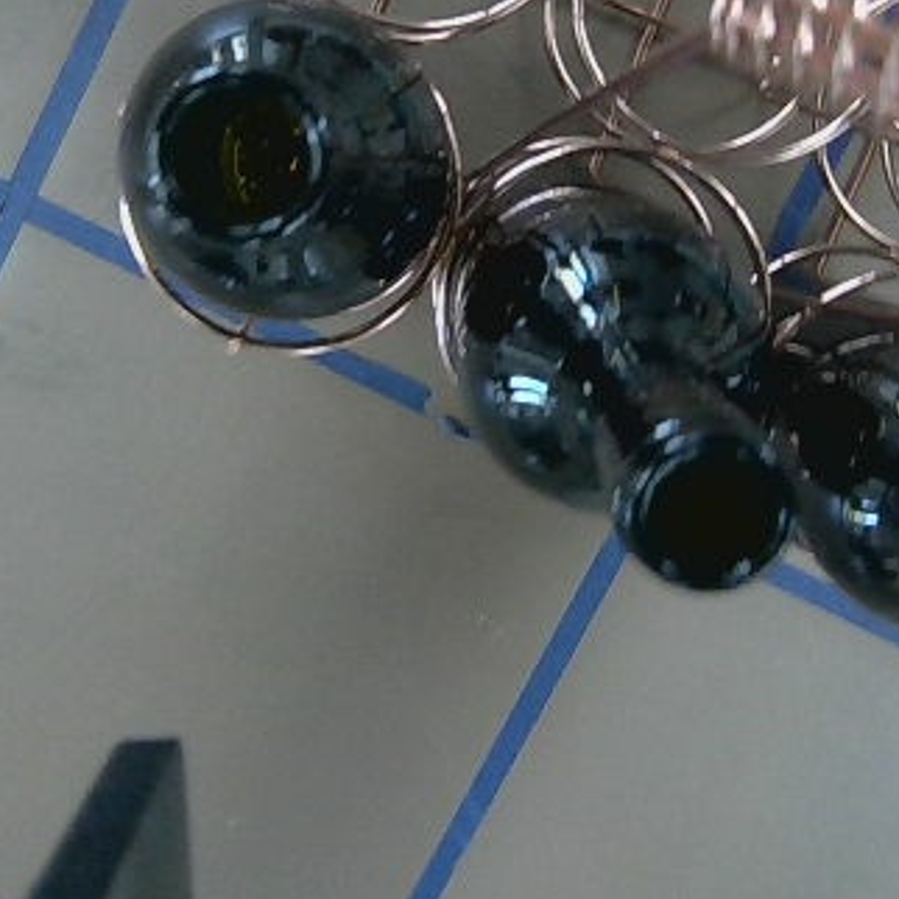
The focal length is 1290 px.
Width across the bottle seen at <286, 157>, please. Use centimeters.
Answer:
7.1 centimeters
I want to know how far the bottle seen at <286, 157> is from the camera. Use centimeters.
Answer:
26.2 centimeters
